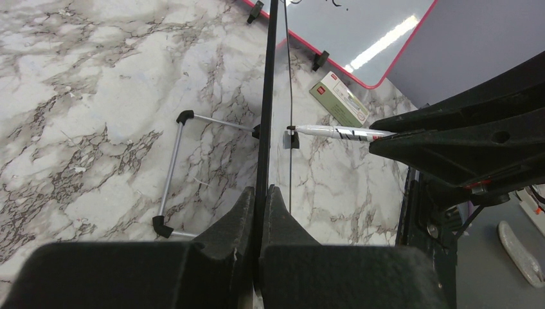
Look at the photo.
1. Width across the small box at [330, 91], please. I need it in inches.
It measures about 2.2in.
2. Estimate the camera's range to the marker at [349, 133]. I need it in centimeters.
Maybe 21.5cm.
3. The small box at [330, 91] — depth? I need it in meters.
Approximately 0.492m.
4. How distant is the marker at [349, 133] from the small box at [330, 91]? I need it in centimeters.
Looks like 29.6cm.
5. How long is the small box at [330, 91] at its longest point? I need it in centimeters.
Roughly 10.6cm at its longest.
